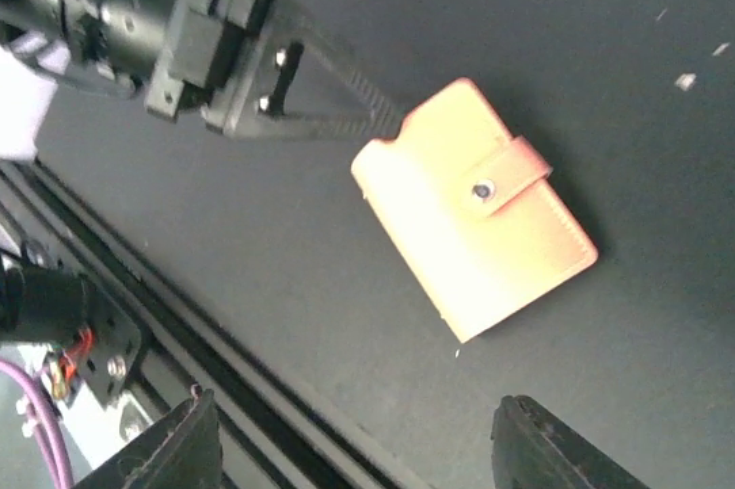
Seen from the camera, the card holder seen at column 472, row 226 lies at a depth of 24 cm.
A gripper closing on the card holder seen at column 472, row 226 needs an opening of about 8 cm.
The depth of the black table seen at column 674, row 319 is 22 cm.
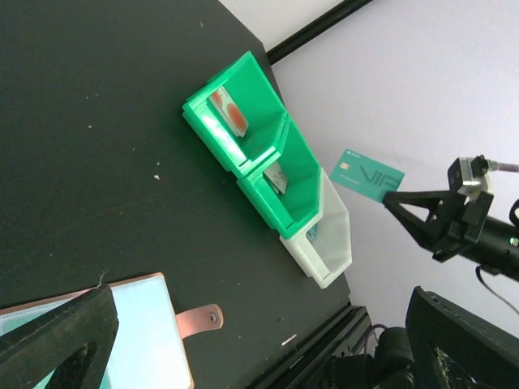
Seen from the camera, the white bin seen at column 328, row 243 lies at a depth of 59 cm.
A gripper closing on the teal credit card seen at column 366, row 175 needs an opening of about 5 cm.
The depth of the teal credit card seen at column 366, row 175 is 42 cm.
